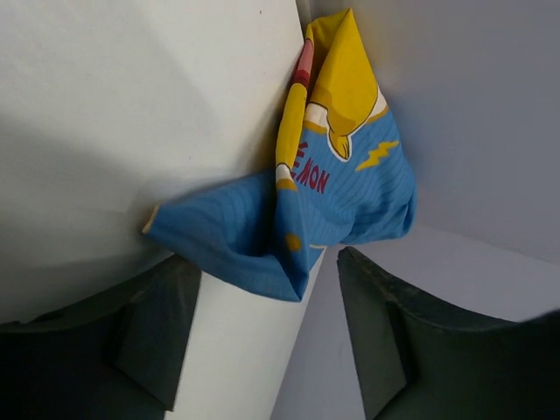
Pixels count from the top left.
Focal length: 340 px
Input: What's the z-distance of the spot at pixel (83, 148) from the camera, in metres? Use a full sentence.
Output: The spot at pixel (83, 148) lies at roughly 0.085 metres from the camera.
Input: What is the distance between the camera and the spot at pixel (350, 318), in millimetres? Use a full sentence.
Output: In camera coordinates, the spot at pixel (350, 318) has a depth of 130 millimetres.
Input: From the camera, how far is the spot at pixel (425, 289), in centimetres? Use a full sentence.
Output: The spot at pixel (425, 289) has a depth from the camera of 57.3 centimetres.
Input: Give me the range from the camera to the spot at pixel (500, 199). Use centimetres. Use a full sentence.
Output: The spot at pixel (500, 199) lies at roughly 40.2 centimetres from the camera.
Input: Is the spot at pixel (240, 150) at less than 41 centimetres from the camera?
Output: yes
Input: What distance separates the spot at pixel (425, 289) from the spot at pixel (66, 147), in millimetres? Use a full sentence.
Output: The distance from the spot at pixel (425, 289) to the spot at pixel (66, 147) is 590 millimetres.
